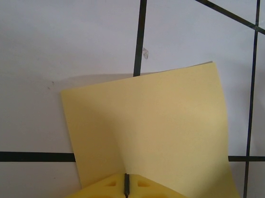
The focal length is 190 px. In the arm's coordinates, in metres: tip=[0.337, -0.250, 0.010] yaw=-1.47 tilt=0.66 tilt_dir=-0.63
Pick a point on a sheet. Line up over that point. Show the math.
Sheet: at (163, 123)
Spot straight below the gripper: (124, 182)
Offset right in the picture: about 0.024 m
Offset up in the picture: about 0.030 m
Picture right, in the arm's axes = (cos(yaw), sin(yaw)) = (cos(-1.47), sin(-1.47)) = (0.101, -0.995)
Picture up, in the arm's axes = (-sin(yaw), cos(yaw)) = (0.995, 0.101)
Move = offset right * picture right + offset up * picture up = 0.024 * (0.101, -0.995) + 0.030 * (0.995, 0.101) = (0.032, -0.021) m
Goal = tip + move = (0.337, -0.250) + (0.032, -0.021) = (0.369, -0.271) m
Length of the move = sqrt(0.032^2 + (-0.021)^2) = 0.038 m
Already lined up (within 0.02 m)? 0.038 >= 0.02, so no
